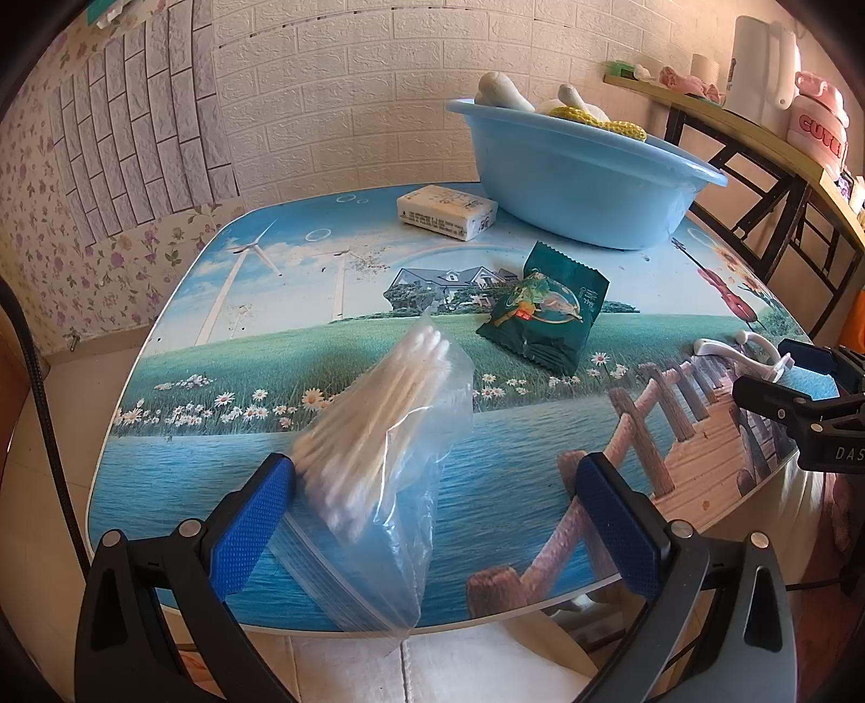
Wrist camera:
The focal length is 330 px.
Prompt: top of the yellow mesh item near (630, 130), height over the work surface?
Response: Its top is 103 millimeters up.

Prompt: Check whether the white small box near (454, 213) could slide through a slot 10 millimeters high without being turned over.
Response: no

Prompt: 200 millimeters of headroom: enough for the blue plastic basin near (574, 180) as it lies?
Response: yes

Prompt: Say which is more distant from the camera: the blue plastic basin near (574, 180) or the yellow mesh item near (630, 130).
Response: The blue plastic basin is further.

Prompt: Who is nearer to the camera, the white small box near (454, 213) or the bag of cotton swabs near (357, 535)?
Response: Closer: the bag of cotton swabs

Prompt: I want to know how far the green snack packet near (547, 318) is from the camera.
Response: It's about 155 millimeters away.

